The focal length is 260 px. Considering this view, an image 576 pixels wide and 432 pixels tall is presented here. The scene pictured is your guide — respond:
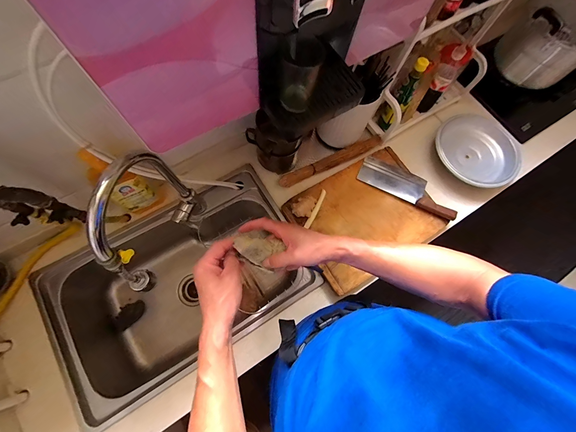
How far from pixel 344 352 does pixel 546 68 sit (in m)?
1.081

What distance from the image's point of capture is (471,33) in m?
0.807

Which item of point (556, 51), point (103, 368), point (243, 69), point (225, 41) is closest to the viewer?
point (225, 41)

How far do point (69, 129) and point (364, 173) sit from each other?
71.8 centimetres

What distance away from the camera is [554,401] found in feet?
0.606

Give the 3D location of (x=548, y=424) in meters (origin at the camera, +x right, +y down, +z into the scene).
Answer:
(0.176, 0.141, 0.175)

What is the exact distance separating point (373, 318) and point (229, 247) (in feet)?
0.803

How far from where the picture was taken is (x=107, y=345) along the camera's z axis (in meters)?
0.736

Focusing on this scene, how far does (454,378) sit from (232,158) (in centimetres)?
75.4

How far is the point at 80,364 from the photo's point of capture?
646mm

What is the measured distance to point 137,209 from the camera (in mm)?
728

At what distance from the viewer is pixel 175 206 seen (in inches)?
28.59

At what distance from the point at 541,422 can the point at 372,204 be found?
0.636m

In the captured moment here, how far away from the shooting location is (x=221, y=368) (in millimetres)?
336

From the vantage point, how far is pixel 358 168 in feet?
2.679

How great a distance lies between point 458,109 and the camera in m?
0.965

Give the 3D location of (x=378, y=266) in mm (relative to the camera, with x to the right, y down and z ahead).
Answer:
(146, 82, 417)

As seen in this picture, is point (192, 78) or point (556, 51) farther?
point (556, 51)

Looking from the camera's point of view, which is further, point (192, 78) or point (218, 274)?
point (218, 274)

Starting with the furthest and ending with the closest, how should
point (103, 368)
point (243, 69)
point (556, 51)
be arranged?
point (556, 51) → point (103, 368) → point (243, 69)

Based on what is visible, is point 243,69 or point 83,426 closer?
point 243,69

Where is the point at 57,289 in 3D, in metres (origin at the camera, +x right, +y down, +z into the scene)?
(-0.622, 0.199, 0.695)

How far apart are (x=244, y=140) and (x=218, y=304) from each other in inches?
22.88
